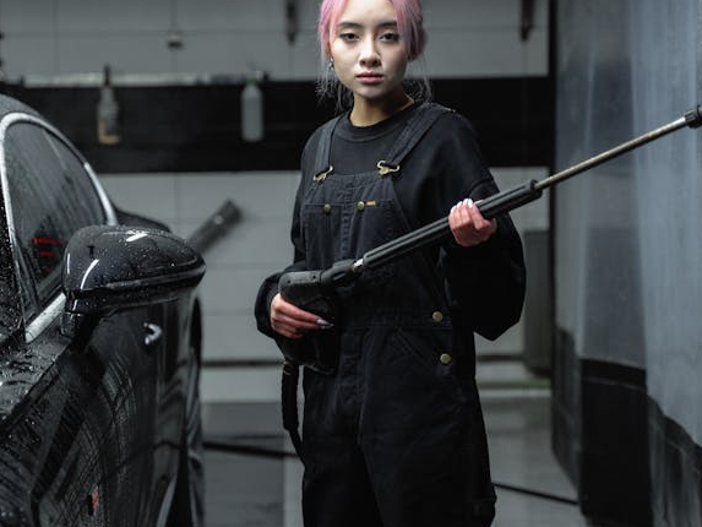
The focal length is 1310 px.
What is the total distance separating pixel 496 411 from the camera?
19.7 feet

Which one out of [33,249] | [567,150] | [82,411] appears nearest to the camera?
[82,411]

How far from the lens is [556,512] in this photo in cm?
425

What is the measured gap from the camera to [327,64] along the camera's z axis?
215 cm

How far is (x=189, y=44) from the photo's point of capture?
6649mm

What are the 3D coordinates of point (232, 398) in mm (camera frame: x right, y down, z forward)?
(-568, 647, 6281)

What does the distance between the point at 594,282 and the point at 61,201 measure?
2.01 m

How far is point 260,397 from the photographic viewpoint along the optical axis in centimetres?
629

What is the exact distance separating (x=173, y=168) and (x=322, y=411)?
4.78 m

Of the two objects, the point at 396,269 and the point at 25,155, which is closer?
the point at 396,269

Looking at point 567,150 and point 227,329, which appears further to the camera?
point 227,329

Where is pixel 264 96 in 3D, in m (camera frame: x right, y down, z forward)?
(-0.44, -0.84, 6.63)

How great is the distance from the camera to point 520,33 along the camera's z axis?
21.7ft

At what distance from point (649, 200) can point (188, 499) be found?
4.72ft

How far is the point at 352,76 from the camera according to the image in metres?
2.01

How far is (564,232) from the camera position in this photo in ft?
15.9

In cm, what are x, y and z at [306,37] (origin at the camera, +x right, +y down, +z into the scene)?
(-22, -115, 665)

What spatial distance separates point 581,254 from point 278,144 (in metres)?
2.70

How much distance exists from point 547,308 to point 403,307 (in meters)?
4.65

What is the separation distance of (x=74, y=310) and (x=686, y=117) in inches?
36.0

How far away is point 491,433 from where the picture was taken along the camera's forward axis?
5.50 metres

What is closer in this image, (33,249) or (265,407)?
(33,249)

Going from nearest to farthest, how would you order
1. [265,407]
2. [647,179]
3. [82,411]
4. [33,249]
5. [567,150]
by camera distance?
[82,411] < [33,249] < [647,179] < [567,150] < [265,407]
